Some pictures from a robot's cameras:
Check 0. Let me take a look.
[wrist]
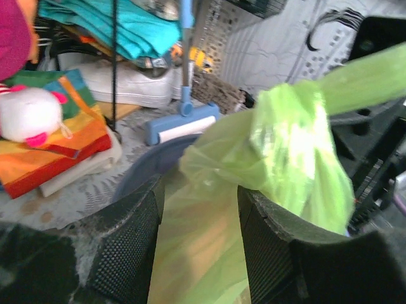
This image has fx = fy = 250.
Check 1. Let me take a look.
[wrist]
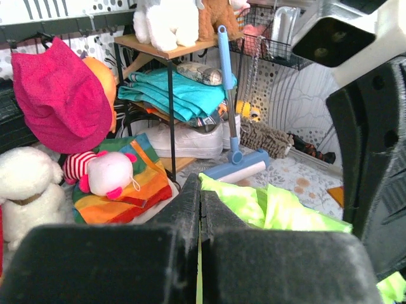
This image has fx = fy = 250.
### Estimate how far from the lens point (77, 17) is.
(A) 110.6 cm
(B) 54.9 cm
B

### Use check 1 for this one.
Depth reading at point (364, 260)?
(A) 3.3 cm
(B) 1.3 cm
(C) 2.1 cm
A

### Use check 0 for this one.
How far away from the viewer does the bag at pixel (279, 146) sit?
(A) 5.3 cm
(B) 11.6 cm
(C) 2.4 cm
B

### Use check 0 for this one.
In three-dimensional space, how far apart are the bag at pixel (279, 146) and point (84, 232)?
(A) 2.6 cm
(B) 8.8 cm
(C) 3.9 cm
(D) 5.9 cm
B

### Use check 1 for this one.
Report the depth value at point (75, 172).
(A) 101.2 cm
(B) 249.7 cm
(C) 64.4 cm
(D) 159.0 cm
C

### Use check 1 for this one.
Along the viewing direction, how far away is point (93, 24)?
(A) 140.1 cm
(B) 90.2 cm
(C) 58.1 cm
C

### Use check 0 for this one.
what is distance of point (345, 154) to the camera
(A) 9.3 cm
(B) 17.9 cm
B

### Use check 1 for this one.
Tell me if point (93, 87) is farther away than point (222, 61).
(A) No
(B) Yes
A

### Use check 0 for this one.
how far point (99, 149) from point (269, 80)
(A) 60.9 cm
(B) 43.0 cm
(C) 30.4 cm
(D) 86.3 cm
A

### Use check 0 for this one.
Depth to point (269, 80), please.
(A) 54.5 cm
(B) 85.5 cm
B

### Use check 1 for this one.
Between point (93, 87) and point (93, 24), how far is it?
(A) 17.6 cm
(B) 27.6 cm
A

